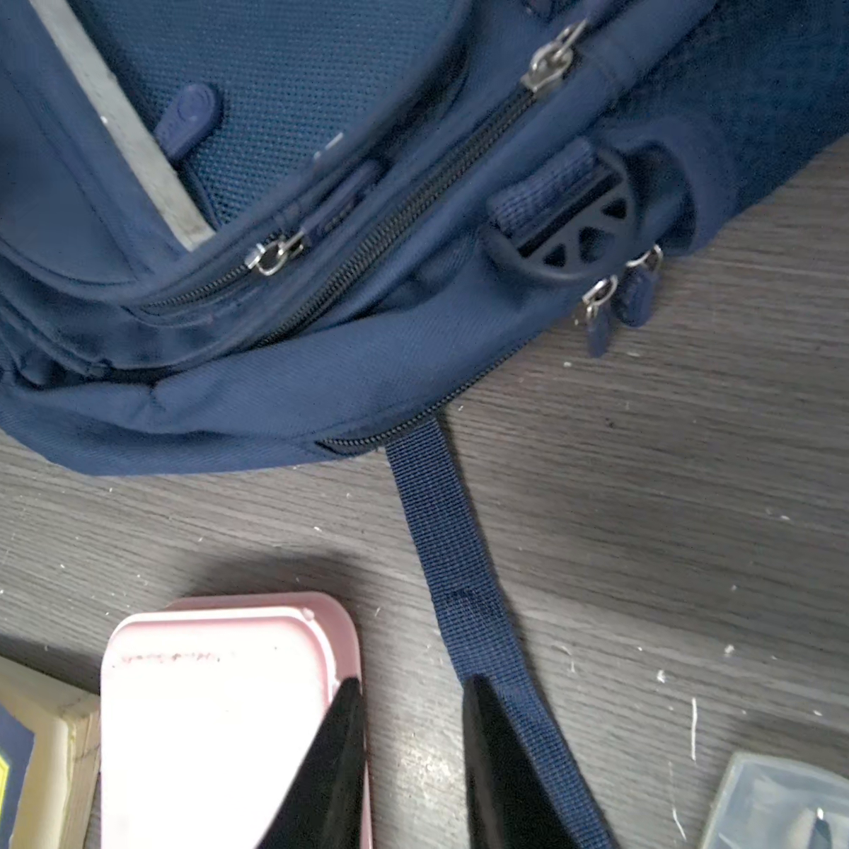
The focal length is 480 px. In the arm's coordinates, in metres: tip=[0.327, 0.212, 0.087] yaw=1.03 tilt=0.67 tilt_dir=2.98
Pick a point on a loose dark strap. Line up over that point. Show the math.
Loose dark strap: at (458, 588)
Spot straight below the gripper: (487, 621)
Gap right in the picture ≈ -0.010 m
Gap up in the picture ≈ 0.009 m
Picture right, in the arm's axes = (cos(yaw), sin(yaw)) = (cos(1.03), sin(1.03)) = (0.515, 0.857)
Picture up, in the arm's axes = (-sin(yaw), cos(yaw)) = (-0.857, 0.515)
Move = gap right × picture right + gap up × picture up = -0.010 × (0.515, 0.857) + 0.009 × (-0.857, 0.515) = (-0.013, -0.004) m
New position = tip + move = (0.327, 0.212) + (-0.013, -0.004) = (0.314, 0.208) m
Distance to move = √((-0.013)² + (-0.004)²) = 0.014 m
Already lined up (within 0.02 m)? 0.014 < 0.02, so yes
